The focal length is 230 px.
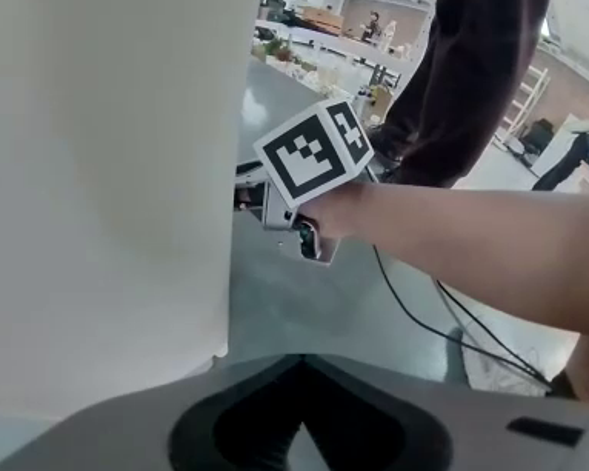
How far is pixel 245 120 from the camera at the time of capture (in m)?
0.78

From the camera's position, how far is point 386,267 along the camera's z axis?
17.09 inches

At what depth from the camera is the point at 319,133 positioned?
0.522 ft

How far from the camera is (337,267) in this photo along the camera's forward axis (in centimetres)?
41.1

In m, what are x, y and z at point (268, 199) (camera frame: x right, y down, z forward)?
(-0.023, -0.032, 0.200)

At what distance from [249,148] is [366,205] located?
1.765 feet

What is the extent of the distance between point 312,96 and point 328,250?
1200 mm

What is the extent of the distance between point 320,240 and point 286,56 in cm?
241.2

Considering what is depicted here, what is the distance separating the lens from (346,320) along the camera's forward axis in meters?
0.34

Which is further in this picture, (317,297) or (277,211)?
(317,297)

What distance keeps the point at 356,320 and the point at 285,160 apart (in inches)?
11.04

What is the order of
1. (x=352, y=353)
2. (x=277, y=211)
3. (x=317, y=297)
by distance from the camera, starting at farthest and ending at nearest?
1. (x=317, y=297)
2. (x=352, y=353)
3. (x=277, y=211)

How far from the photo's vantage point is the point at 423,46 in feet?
2.16

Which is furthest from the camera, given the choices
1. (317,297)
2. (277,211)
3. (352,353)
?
(317,297)

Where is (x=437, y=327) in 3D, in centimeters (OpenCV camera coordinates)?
(26.2, 16.7, 36.7)

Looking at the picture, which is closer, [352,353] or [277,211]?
[277,211]

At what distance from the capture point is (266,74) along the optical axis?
4.398ft

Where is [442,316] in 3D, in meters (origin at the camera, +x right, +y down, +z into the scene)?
(0.282, 0.154, 0.385)

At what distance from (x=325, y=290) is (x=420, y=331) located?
186 mm

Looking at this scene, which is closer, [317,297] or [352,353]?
[352,353]

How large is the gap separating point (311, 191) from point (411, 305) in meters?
0.33

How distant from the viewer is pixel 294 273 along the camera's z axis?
1.263ft

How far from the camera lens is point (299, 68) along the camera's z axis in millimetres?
1954
